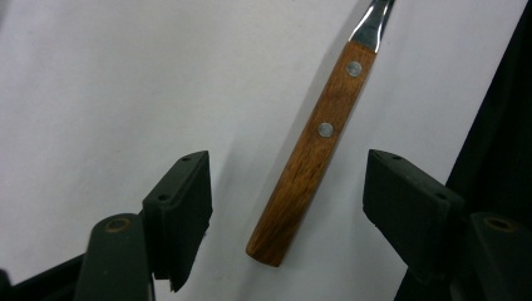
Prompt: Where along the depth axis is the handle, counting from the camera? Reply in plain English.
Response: The range from the camera to the handle is 4.6 inches.

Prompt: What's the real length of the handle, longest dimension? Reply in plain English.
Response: The maximum extent of the handle is roughly 4.1 inches.

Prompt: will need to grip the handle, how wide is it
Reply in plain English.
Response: The handle is roughly 0.6 inches across.

